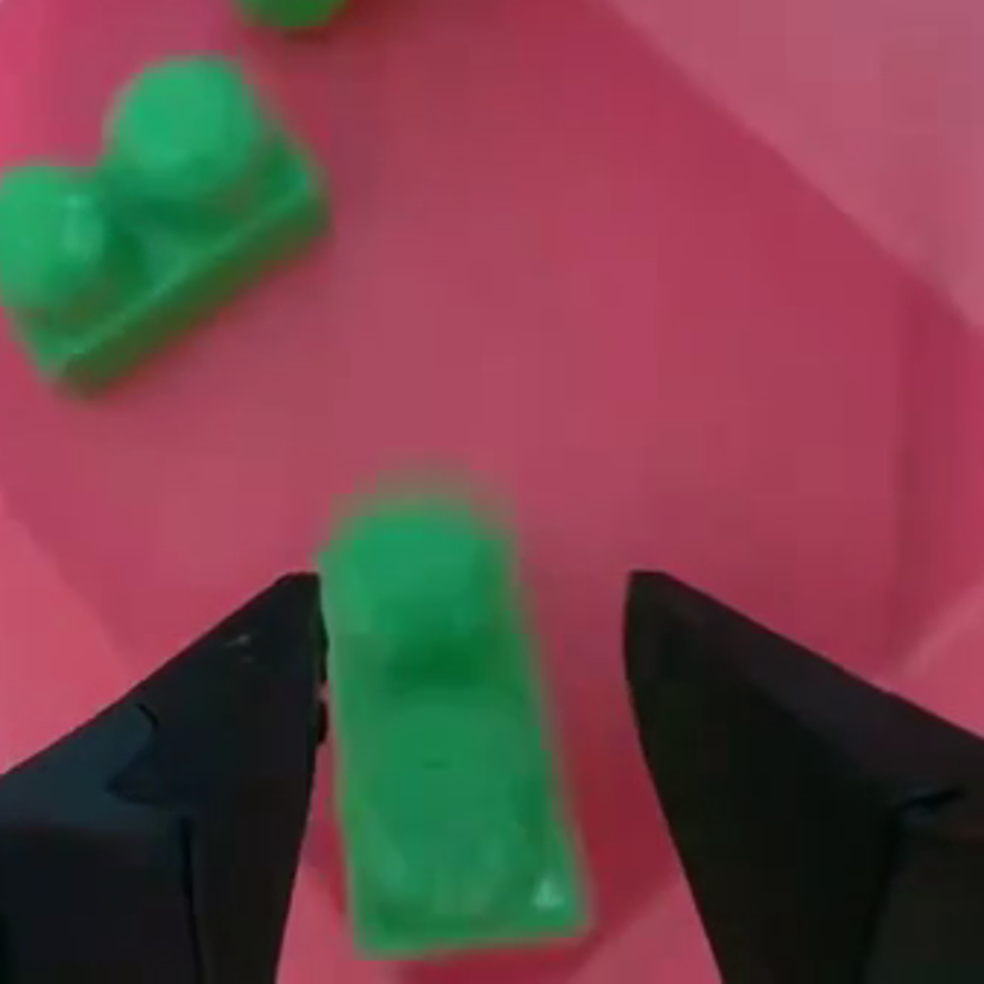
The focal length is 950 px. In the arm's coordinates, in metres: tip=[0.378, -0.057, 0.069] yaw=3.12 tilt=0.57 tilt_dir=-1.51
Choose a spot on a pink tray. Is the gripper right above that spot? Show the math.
Pink tray: pixel (845, 372)
Spot straight below the gripper: (469, 636)
Error right in the picture: about 0.074 m
Error up in the picture: about 0.052 m
Picture right, in the arm's axes = (cos(yaw), sin(yaw)) = (cos(3.12), sin(3.12)) = (-1.000, 0.022)
Picture up, in the arm's axes = (-sin(yaw), cos(yaw)) = (-0.022, -1.000)
Move = error right * picture right + error up * picture up = 0.074 * (-1.000, 0.022) + 0.052 * (-0.022, -1.000) = (-0.075, -0.050) m
New position = tip + move = (0.378, -0.057) + (-0.075, -0.050) = (0.303, -0.107) m
Length of the move = sqrt((-0.075)^2 + (-0.050)^2) = 0.090 m
Lined up (within 0.02 m)? 0.090 >= 0.02, so no
